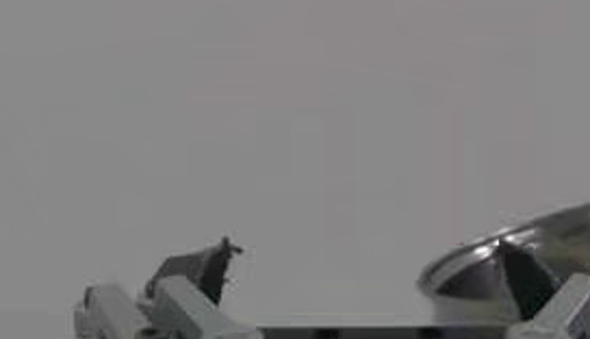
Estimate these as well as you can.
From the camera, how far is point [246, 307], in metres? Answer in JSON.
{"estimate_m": 0.613}
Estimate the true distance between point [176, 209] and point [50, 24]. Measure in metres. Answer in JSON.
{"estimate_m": 0.179}
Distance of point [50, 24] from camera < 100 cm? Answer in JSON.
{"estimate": true}
